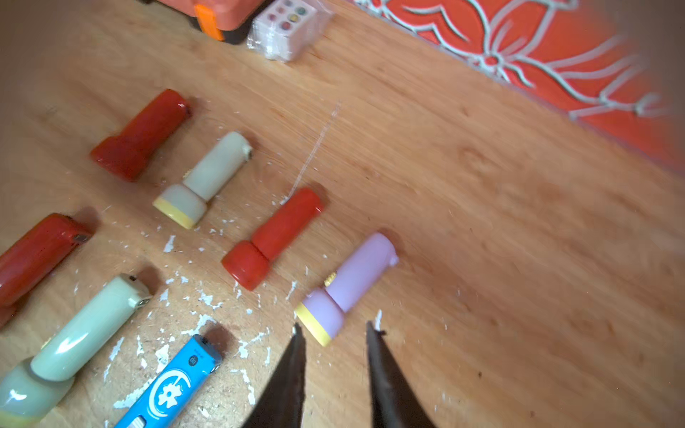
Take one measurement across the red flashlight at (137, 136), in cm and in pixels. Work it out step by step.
Physical span: about 12.1 cm
Edges: (108, 171), (176, 92)
Span in the image = sqrt((176 - 108)^2 + (171 - 92)^2) = 104 px
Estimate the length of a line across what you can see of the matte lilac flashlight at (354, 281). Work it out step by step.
Physical span: about 12.0 cm
Edges: (308, 329), (391, 243)
Span in the image = sqrt((391 - 308)^2 + (329 - 243)^2) = 120 px
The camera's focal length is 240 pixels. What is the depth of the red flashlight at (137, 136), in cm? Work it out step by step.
Depth = focal length * physical span / span in the image = 240 * 12.1 / 104 = 27.9 cm
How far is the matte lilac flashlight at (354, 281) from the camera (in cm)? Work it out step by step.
Depth = focal length * physical span / span in the image = 240 * 12.0 / 120 = 24.0 cm
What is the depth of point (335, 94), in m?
0.38
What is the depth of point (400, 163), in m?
0.34
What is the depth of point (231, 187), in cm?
31.2
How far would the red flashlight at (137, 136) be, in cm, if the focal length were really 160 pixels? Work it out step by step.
Depth = focal length * physical span / span in the image = 160 * 12.1 / 104 = 18.6 cm
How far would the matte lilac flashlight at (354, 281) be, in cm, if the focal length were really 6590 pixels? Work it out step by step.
Depth = focal length * physical span / span in the image = 6590 * 12.0 / 120 = 659.0 cm
